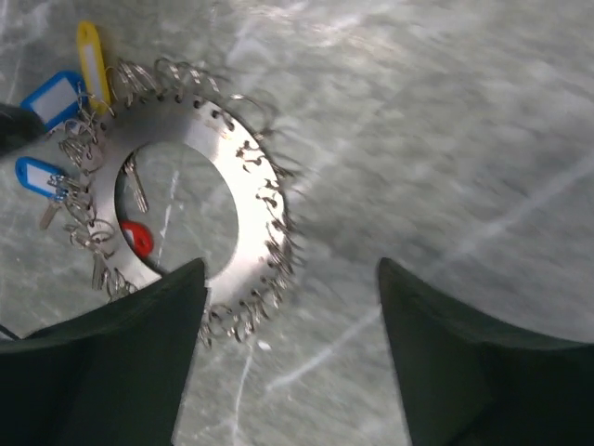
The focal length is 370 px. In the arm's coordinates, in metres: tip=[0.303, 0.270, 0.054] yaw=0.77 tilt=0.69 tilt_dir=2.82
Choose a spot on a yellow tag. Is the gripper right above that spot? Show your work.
Yellow tag: pixel (87, 37)
Spot straight below the gripper: (324, 235)
Error right in the image ~ -0.132 m
Error up in the image ~ 0.102 m
Image right, in the arm's axes = (cos(yaw), sin(yaw)) = (cos(0.77), sin(0.77)) = (0.718, 0.696)
Image up, in the arm's axes = (-sin(yaw), cos(yaw)) = (-0.696, 0.718)
Move = error right * image right + error up * image up = -0.132 * (0.718, 0.696) + 0.102 * (-0.696, 0.718) = (-0.166, -0.019) m
Goal = tip + move = (0.303, 0.270) + (-0.166, -0.019) = (0.137, 0.251) m
Distance to move = sqrt((-0.166)**2 + (-0.019)**2) = 0.167 m
Lined up (within 0.02 m)? 0.167 >= 0.02, so no
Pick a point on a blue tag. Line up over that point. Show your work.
Blue tag: pixel (52, 101)
Spot straight below the gripper: (324, 235)
Error right in the image ~ -0.171 m
Error up in the image ~ 0.070 m
Image right, in the arm's axes = (cos(yaw), sin(yaw)) = (cos(0.77), sin(0.77)) = (0.718, 0.696)
Image up, in the arm's axes = (-sin(yaw), cos(yaw)) = (-0.696, 0.718)
Move = error right * image right + error up * image up = -0.171 * (0.718, 0.696) + 0.070 * (-0.696, 0.718) = (-0.171, -0.069) m
Goal = tip + move = (0.303, 0.270) + (-0.171, -0.069) = (0.132, 0.201) m
Distance to move = sqrt((-0.171)**2 + (-0.069)**2) = 0.184 m
Lined up before the move (within 0.02 m)? 0.184 >= 0.02, so no
